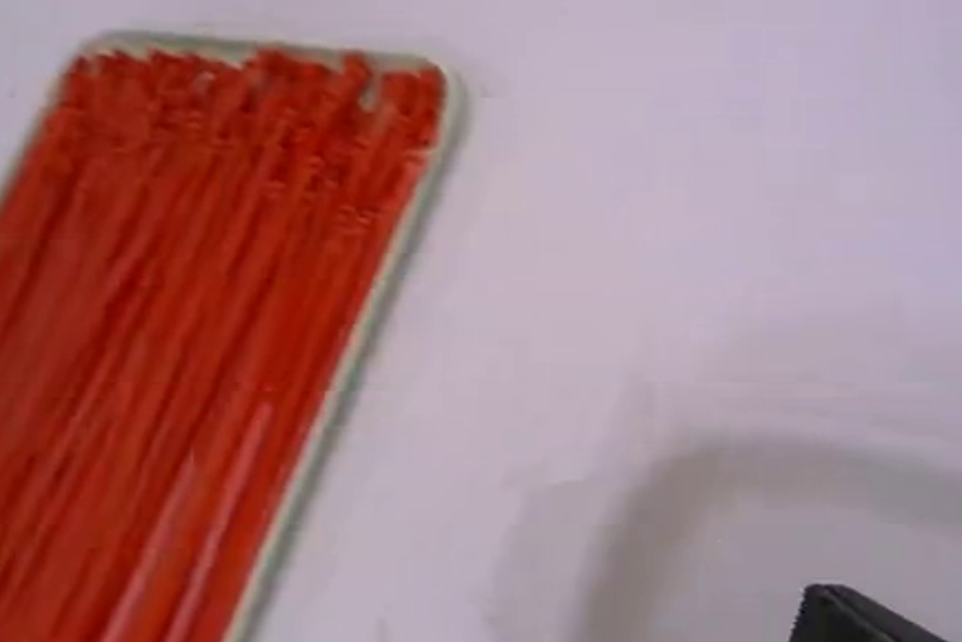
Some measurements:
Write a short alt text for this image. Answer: A pale-edged tray packed with long red strips sits on a white surface.
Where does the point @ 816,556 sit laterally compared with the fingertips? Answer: right: 5.5in
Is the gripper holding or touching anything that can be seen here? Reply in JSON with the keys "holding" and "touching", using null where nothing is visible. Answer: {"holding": null, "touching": null}
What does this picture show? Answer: It shows a slightly blurry view of a pale, round-cornered container full of thin red sticks or strips on a white surface, with a soft curved shadow and a dark tip at the lower right.
